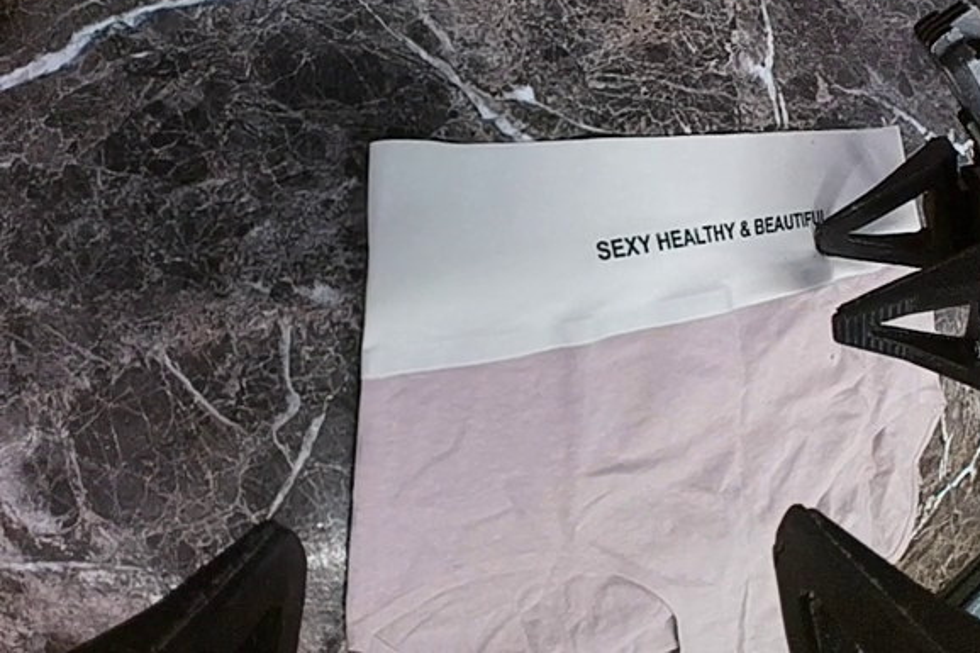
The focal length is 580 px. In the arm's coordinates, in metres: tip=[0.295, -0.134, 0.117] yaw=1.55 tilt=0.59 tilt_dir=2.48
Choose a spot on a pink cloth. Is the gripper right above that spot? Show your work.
Pink cloth: pixel (585, 499)
Where the gripper would land: (425, 422)
Gap right in the image ≈ 0.061 m
Gap up in the image ≈ -0.038 m
Image right, in the arm's axes = (cos(yaw), sin(yaw)) = (cos(1.55), sin(1.55)) = (0.021, 1.000)
Image up, in the arm's axes = (-sin(yaw), cos(yaw)) = (-1.000, 0.021)
Move = gap right · image right + gap up · image up = 0.061 · (0.021, 1.000) + (-0.038) · (-1.000, 0.021) = (0.039, 0.060) m
New position = tip + move = (0.295, -0.134) + (0.039, 0.060) = (0.334, -0.074) m
Length of the move = √(0.039² + 0.060²) = 0.072 m
Lined up (within 0.02 m)? 0.072 ≥ 0.02, so no
